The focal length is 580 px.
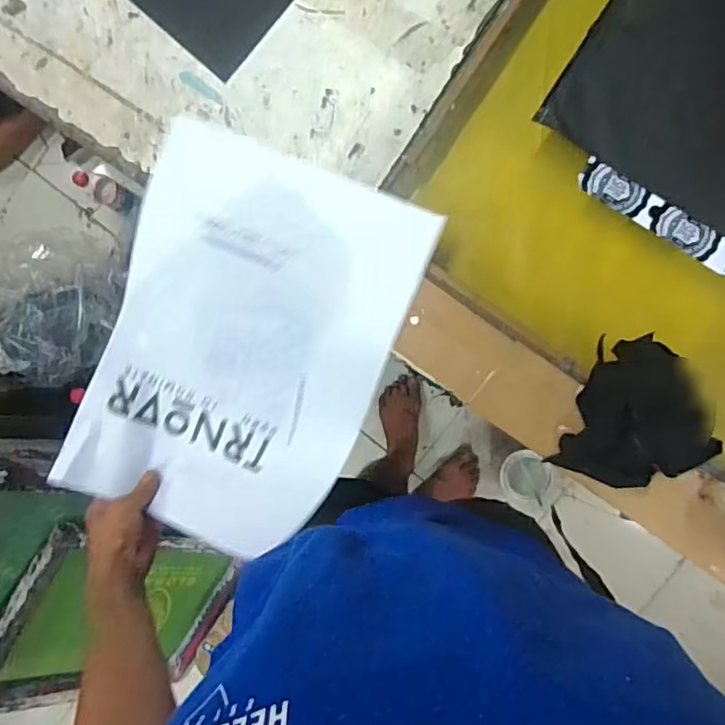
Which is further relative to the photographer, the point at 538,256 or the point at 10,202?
the point at 10,202

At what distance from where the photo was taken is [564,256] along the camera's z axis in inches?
24.12

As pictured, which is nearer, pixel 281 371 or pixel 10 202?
pixel 281 371

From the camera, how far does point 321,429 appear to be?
2.048ft

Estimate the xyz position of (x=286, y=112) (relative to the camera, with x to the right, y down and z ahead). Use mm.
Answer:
(-77, -252, 588)

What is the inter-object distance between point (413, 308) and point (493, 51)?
0.267m

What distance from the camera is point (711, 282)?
0.582 m

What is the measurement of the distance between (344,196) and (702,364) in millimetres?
402

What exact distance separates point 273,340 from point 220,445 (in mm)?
138

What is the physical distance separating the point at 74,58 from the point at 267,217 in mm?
265

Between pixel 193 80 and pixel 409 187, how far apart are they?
24.8cm

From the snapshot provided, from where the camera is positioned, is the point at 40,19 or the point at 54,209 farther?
the point at 54,209

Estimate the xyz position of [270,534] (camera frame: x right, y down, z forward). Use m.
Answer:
(-0.097, 0.181, 0.614)

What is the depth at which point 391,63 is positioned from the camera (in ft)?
1.890

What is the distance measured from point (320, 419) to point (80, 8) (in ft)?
1.629

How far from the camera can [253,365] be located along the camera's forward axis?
2.090 ft

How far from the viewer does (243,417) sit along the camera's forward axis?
25.57 inches

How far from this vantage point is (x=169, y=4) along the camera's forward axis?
59.6 cm

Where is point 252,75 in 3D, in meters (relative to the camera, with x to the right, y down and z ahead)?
(-0.111, -0.291, 0.591)

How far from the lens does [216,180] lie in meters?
0.598

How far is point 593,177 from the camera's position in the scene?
55.4cm
